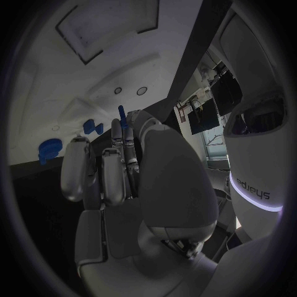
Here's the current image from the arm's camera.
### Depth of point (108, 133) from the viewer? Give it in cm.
28.7 cm.

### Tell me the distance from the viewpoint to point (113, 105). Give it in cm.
14.7 cm.

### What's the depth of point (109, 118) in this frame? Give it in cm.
18.5 cm.

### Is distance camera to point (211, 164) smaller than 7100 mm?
Yes.

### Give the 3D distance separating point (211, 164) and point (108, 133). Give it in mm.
4304 mm.

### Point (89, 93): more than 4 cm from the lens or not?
Yes.

